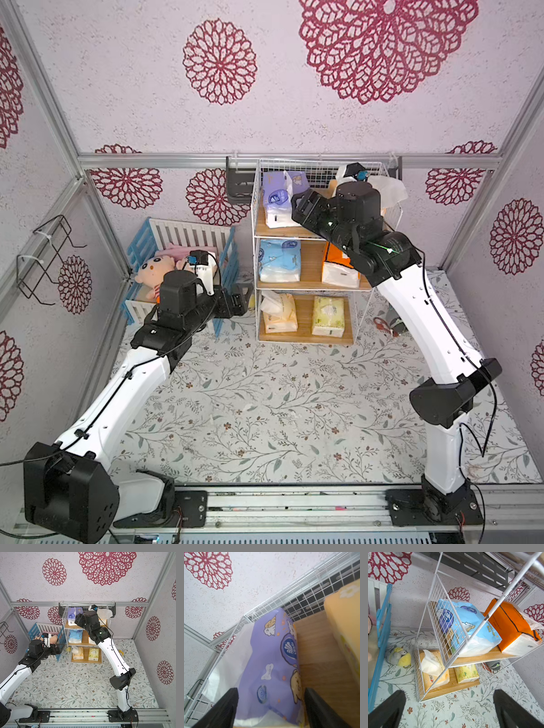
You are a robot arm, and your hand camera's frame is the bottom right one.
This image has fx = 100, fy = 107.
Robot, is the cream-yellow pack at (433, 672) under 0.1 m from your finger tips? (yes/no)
No
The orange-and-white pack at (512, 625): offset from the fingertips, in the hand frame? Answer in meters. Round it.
right: 0.15, up: 0.01, forward: 0.17
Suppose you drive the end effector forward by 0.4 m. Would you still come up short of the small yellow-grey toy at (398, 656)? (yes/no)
No
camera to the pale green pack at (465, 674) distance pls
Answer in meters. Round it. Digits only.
0.41
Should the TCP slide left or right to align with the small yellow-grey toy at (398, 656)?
left
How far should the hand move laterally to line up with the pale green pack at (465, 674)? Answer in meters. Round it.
right: 0.06
